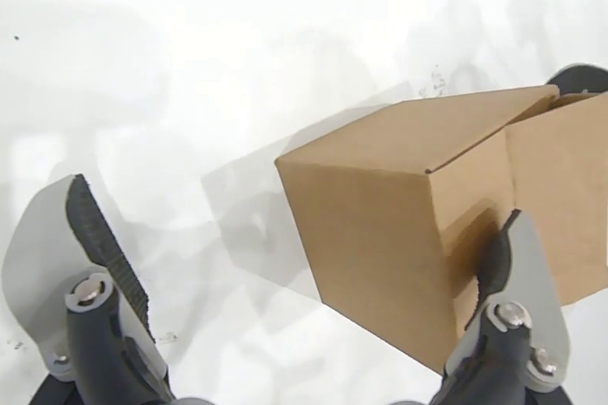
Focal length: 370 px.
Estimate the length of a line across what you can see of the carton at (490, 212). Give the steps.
Actual size ≈ 12.0 cm
Edge pixels: (311, 273), (607, 174)
Apparent size = √((607 - 311)² + (273 - 174)²) = 312 px
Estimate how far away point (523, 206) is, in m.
0.123
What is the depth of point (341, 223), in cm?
14.1
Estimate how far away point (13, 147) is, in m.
0.112
